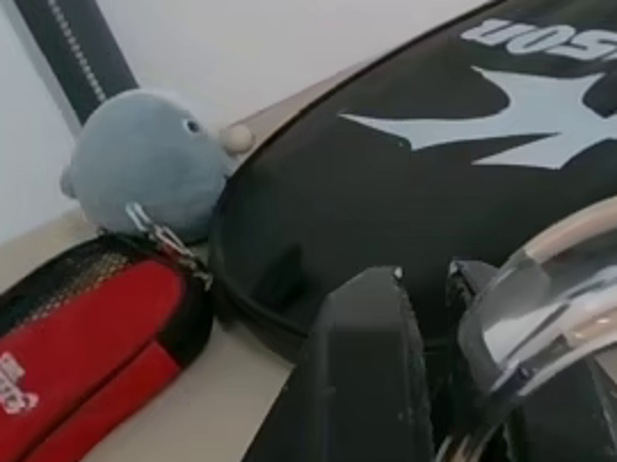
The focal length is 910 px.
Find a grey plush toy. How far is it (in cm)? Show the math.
Pixel: (145, 165)
Endpoints: (123, 233), (175, 98)
Span in the image = √((175 − 123)² + (233 − 98)²) = 145 px
Physical span ≈ 6.2 cm
Distance from the camera = focal length × physical span ÷ span in the image = 910 × 6.2 ÷ 145 = 38.9 cm
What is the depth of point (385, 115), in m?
0.397
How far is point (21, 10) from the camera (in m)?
0.649
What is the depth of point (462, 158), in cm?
34.2
